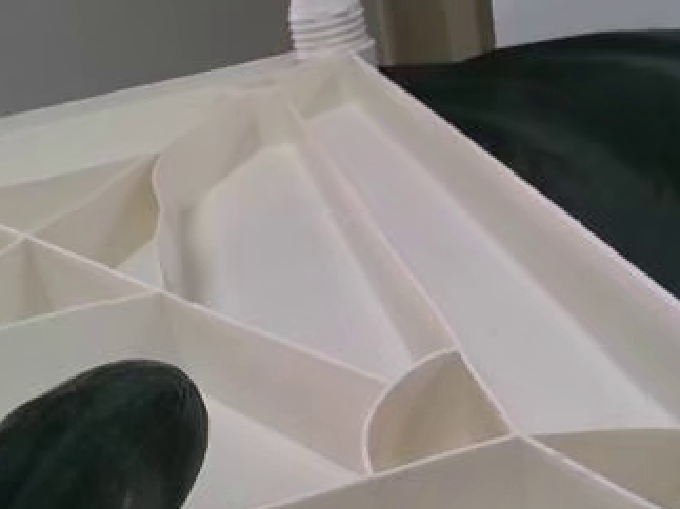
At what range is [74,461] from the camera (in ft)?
0.237

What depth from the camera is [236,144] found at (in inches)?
15.53

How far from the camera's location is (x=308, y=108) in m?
0.418

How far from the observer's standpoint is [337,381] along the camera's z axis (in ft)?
0.581

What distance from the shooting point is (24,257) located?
27.3 cm

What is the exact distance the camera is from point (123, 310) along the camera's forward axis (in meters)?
0.218

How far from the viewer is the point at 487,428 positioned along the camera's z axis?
0.163 metres

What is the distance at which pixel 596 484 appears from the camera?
132 mm

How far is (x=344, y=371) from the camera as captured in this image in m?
0.176
